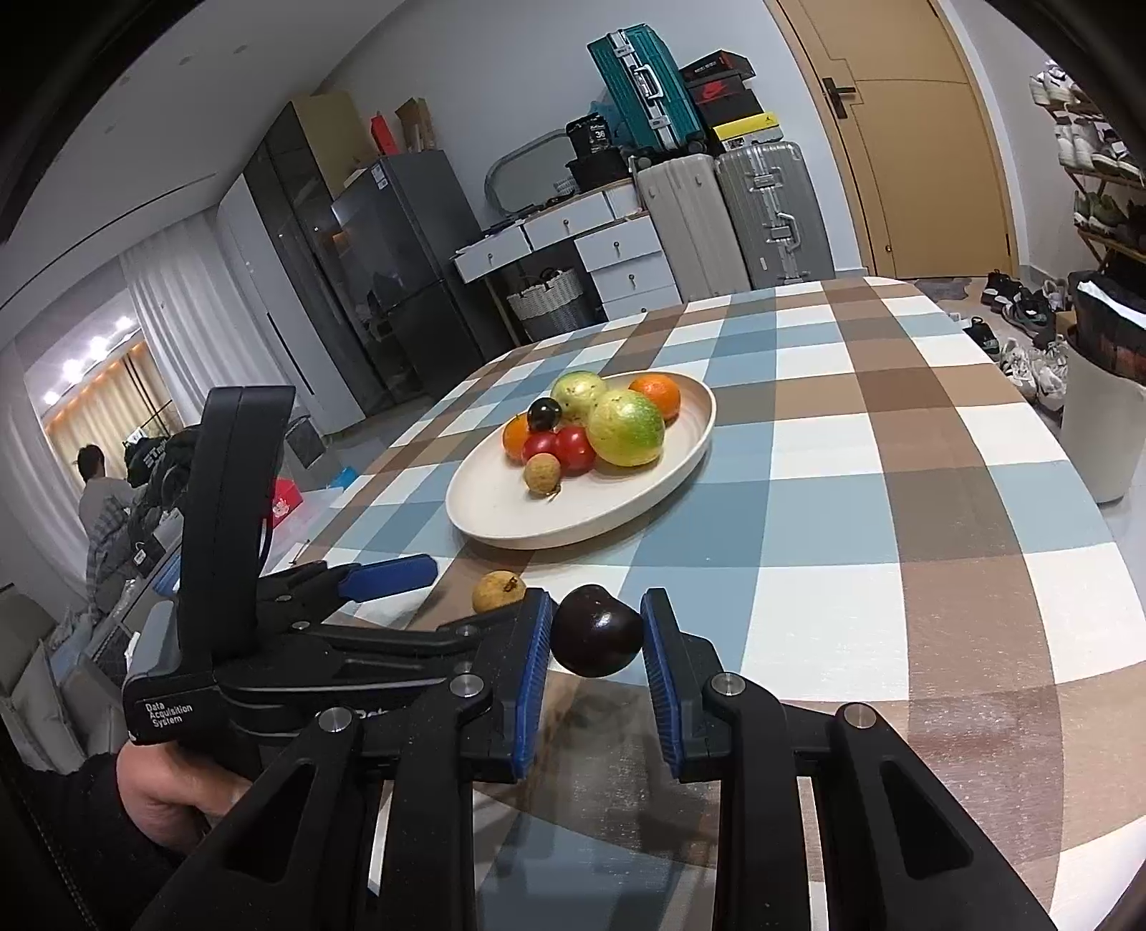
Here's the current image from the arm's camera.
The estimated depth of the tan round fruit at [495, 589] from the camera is 20.8 cm.
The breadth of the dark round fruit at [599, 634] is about 2.6 cm.
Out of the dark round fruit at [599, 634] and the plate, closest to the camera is the dark round fruit.
